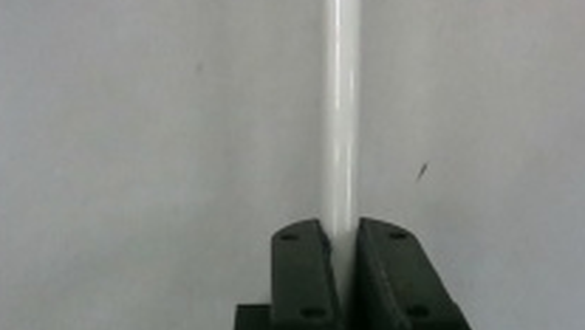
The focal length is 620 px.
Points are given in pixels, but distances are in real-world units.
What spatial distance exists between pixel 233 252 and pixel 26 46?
0.06 metres

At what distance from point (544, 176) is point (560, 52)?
0.03 metres

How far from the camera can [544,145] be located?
139mm

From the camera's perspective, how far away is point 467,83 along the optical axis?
0.14 metres

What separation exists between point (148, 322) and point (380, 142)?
62 millimetres

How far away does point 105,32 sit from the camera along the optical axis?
0.417 ft

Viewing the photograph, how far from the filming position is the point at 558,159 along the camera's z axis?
140 millimetres

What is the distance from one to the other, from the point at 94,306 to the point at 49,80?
46mm

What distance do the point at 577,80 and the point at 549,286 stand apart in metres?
0.05

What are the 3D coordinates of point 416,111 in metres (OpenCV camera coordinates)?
(0.027, -0.011, 0.136)

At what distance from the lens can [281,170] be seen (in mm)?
130

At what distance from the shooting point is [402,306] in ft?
0.26

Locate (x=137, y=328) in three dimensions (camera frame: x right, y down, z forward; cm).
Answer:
(-3.1, 3.3, 12.1)

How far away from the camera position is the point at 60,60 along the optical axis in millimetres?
125

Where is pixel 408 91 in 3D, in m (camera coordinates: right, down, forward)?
(0.025, -0.016, 0.136)

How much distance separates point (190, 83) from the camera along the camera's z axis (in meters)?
0.13

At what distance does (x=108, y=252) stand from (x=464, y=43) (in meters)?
0.09

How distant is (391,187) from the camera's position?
133 mm
